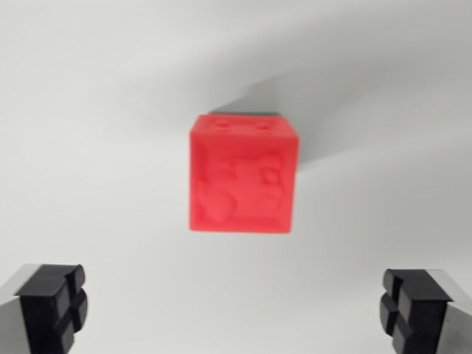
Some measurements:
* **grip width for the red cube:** 5 centimeters
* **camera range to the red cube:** 19 centimeters
